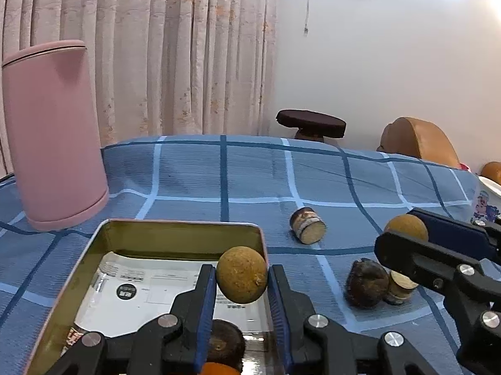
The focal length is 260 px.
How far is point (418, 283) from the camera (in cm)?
8.3
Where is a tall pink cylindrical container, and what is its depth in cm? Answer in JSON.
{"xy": [49, 107], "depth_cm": 20.6}
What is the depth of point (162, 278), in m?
0.220
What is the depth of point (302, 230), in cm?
27.2
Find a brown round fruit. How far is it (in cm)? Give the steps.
Pixel: (242, 268)
Endpoints: (241, 246), (241, 304)
Apparent size = 304 − 246 = 58 px
True size ≈ 2.7 cm
Distance from the camera = focal length × true size / apparent size = 260 × 2.7 / 58 = 12.1 cm
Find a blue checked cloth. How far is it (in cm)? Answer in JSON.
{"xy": [256, 180], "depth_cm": 37.9}
